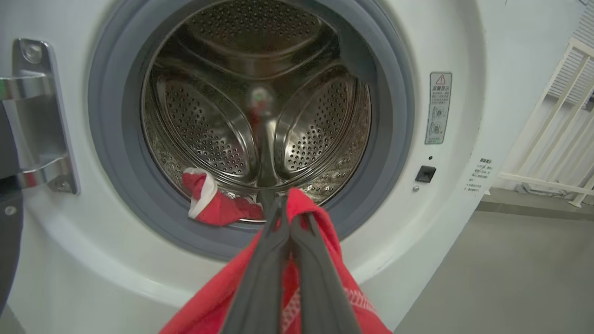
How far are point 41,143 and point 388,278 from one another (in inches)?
16.55

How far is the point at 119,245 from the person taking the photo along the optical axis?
0.242 meters

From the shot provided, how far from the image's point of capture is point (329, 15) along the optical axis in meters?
0.199

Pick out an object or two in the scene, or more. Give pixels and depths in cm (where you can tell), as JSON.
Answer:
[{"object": "drum", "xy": [209, 125], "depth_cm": 54.0}, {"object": "washing machine door", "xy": [7, 241]}, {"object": "metal hinge", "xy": [39, 116]}]

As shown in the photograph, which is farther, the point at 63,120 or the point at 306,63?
the point at 306,63

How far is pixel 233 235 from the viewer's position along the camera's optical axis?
1.029ft

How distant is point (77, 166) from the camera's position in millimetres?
202

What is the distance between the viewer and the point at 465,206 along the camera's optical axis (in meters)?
0.292

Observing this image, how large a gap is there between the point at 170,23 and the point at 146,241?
0.222 meters

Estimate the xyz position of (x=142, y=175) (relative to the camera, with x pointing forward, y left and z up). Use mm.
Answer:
(238, 162, -13)

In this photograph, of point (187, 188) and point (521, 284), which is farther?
point (521, 284)

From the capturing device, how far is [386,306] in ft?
1.181

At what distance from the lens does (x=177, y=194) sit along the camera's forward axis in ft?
0.967

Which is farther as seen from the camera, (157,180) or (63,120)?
(157,180)

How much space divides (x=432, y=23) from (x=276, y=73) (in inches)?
13.40

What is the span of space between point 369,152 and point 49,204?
34.6cm

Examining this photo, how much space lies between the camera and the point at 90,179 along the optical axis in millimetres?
208

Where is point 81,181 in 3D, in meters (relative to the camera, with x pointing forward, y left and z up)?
(0.208, 0.202, -0.017)
